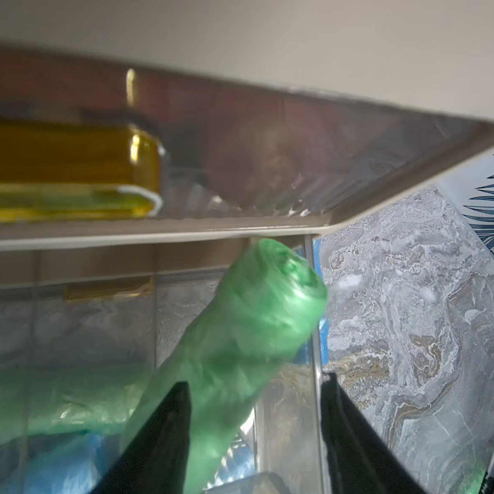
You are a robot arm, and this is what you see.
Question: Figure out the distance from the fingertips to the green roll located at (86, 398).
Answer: 14.2cm

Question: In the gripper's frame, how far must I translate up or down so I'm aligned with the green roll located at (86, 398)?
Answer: down 7.5cm

